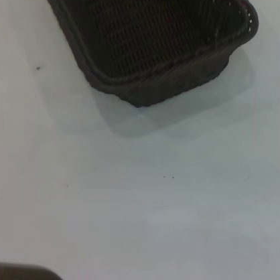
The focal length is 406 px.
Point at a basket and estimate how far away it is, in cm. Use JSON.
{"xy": [149, 25], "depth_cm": 54.3}
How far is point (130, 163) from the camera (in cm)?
46.9
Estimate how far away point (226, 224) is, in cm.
43.2
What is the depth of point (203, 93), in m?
0.517
